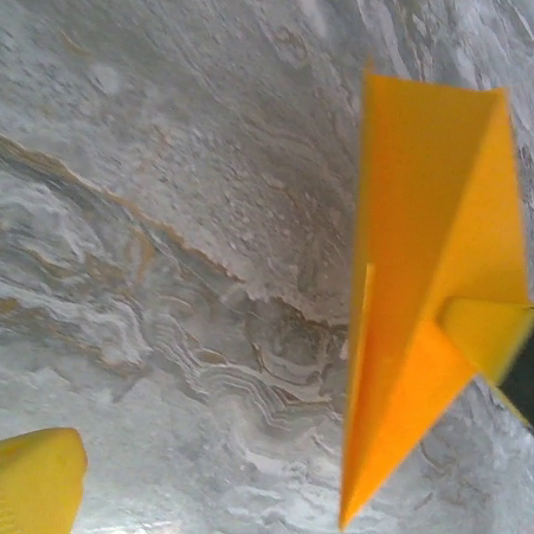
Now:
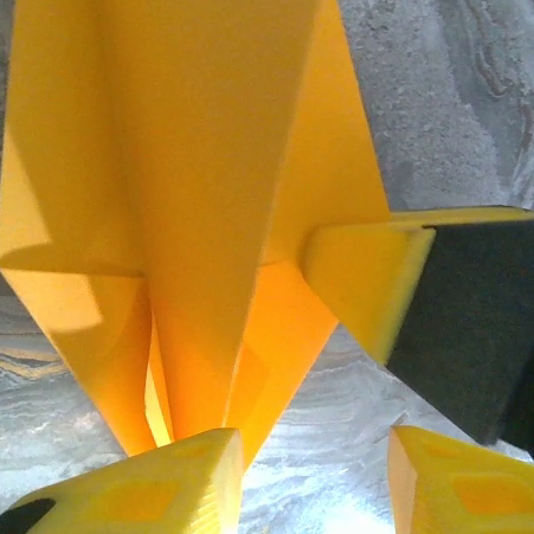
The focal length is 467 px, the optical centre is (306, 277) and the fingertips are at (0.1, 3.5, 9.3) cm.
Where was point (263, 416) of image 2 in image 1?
[385, 458]
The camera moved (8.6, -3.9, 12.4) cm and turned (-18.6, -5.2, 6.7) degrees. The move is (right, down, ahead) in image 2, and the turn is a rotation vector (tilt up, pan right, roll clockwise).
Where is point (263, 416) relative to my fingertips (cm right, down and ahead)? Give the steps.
Match in image 1: (385, 458)
Lens distortion: small
With the camera's turn undone = (385, 458) rotated by (18.6, 5.2, -6.7) degrees = (434, 288)
Shift in x = 434 - 263 = 171 px
Pixels from centre = 434 - 306 = 128 px
Depth = (focal length × move right - pixels from centre × move ahead) / shift = (467 × 8.6 - 128 × 12.4) / 171 = (4016.2 - 1587.2) / 171 = 2429 / 171 = 14.2 cm
Right of the camera = (x - centre x) × depth / focal length = (263 - 306) × 14.2 / 467 = -1.3 cm
Down from the camera = (y - centre y) × depth / focal length = (416 - 277) × 14.2 / 467 = 4.2 cm
Offset = (right, down, depth) - fingertips = (-1.3, 4.2, 14.2) - (0.1, 3.5, 9.3) = (-1.4, 0.7, 4.9) cm
Is that point where the fingertips would close? no
